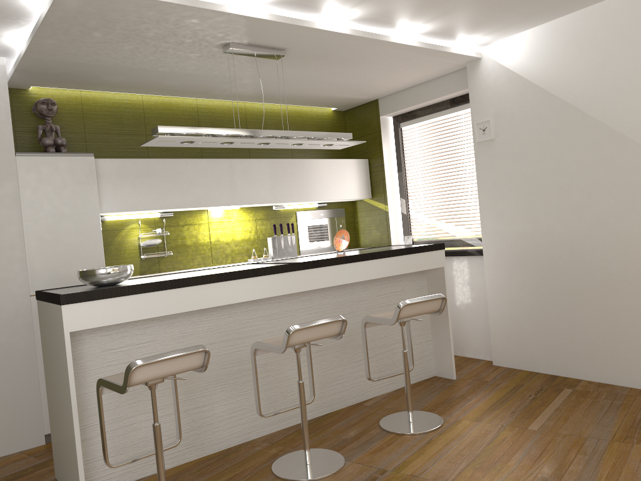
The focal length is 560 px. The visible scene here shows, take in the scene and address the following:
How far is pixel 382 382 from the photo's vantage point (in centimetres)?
438

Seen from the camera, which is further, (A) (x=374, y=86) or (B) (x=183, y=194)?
(A) (x=374, y=86)

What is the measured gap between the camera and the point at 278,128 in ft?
19.1

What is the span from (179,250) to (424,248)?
7.31 feet

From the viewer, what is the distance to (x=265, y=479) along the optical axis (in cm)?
305

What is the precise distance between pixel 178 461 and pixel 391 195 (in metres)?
3.59

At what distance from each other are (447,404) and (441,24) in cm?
276

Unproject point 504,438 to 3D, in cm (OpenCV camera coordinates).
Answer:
(110, 118, 331)

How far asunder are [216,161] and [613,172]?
3204 millimetres

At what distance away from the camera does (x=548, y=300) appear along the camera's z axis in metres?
4.44

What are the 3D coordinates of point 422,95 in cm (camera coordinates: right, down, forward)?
(100, -142, 544)

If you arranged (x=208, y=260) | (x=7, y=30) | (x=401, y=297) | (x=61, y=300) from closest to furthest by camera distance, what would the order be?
(x=61, y=300) < (x=7, y=30) < (x=401, y=297) < (x=208, y=260)

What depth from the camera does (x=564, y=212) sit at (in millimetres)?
4269

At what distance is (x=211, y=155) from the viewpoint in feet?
17.5

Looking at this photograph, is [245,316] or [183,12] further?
[245,316]

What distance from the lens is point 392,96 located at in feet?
18.9

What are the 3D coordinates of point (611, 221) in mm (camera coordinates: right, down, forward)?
(2094, -137, 3990)

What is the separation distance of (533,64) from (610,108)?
2.39ft

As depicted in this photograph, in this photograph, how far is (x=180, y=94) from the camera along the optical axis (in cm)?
501

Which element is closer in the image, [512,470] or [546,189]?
[512,470]

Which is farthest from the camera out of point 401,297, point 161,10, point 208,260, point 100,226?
point 208,260

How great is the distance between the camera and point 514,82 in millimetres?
4507

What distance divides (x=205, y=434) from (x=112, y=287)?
3.67ft
